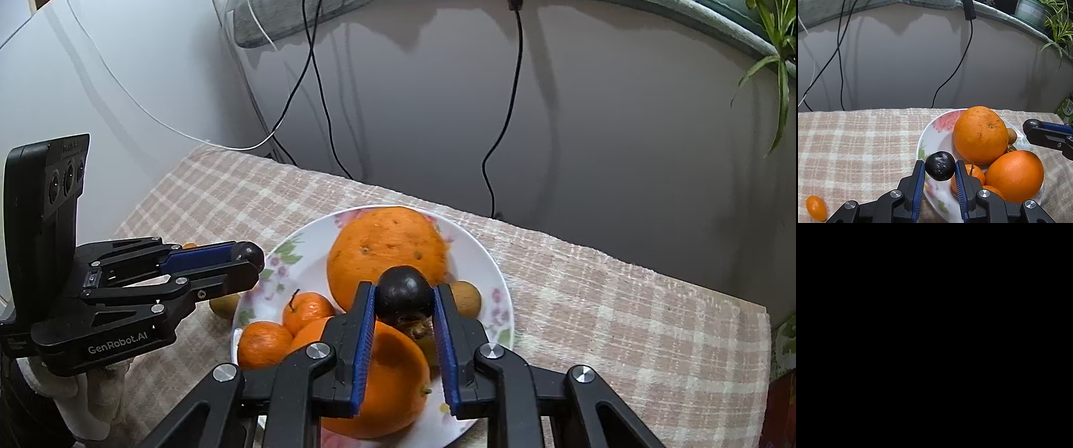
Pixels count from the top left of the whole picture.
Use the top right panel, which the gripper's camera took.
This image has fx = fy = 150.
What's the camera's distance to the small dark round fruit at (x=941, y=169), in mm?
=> 108 mm, roughly.
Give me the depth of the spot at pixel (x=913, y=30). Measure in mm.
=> 293 mm from the camera.
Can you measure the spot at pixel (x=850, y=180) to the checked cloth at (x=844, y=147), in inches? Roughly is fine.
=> Around 2 in.
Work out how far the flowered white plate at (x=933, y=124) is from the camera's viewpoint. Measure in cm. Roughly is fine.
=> Maybe 19 cm.
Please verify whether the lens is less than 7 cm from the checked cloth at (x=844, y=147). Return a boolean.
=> False
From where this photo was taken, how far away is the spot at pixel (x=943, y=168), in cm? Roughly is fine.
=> It's about 11 cm away.
